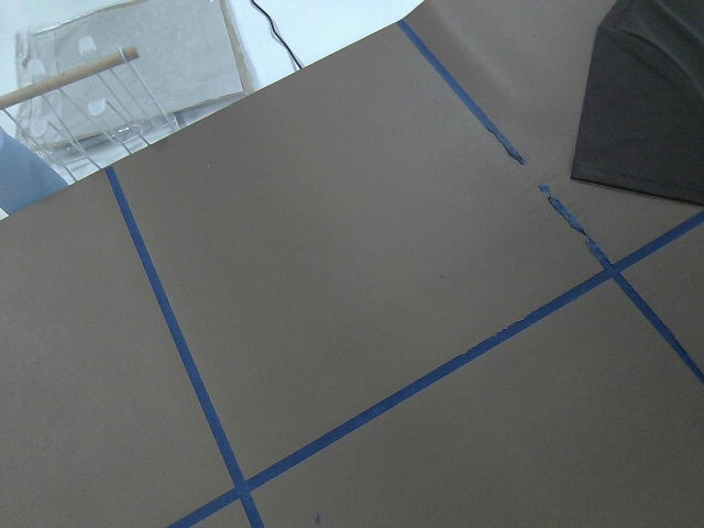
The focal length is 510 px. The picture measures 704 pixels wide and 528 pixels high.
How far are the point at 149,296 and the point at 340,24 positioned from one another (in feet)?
1.724

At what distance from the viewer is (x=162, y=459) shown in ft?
1.550

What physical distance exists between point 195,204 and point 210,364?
0.185m

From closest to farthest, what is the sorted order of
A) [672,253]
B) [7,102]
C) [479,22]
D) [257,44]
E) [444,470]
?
[444,470], [672,253], [7,102], [479,22], [257,44]

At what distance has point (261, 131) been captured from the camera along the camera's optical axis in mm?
604

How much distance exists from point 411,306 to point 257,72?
0.478 m

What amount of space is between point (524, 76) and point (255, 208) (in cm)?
34.7

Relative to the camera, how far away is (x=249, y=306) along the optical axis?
0.522 meters

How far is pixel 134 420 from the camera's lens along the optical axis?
489mm

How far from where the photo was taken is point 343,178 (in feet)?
1.866

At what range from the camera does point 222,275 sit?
538 millimetres

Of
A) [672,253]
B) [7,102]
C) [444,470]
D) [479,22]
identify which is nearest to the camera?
[444,470]

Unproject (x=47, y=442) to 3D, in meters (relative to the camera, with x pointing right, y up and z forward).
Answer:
(-0.292, -0.169, 0.488)

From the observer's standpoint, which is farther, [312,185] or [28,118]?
[28,118]

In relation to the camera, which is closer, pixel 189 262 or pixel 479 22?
pixel 189 262

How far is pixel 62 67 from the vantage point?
788 millimetres

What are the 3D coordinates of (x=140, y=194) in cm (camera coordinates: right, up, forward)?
(-24.3, 8.4, 58.7)

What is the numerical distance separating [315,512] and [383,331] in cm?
17.1

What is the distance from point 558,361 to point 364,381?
179 millimetres

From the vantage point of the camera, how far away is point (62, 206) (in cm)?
59.1

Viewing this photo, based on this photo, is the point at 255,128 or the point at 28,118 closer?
the point at 255,128

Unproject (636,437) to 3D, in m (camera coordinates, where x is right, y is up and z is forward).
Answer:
(0.245, -0.147, 0.440)

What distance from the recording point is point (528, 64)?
1.979 ft
